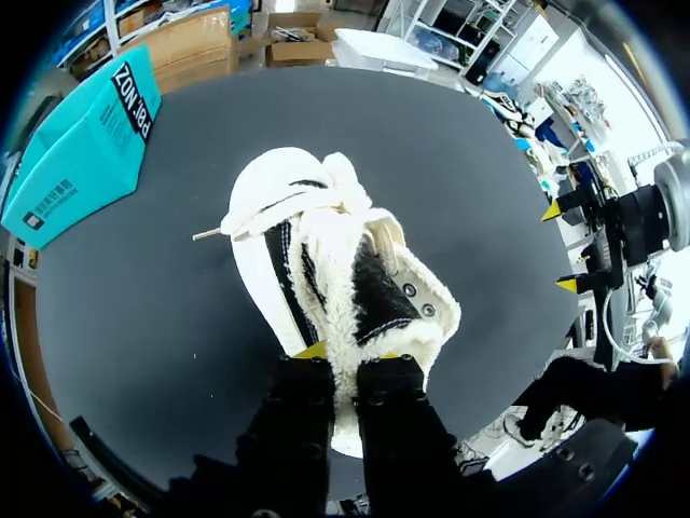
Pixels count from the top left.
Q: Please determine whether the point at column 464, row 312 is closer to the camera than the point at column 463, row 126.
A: Yes
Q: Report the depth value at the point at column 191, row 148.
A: Roughly 239 mm
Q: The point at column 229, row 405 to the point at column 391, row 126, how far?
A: Roughly 434 mm
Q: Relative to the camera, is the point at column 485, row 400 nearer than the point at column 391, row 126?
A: Yes
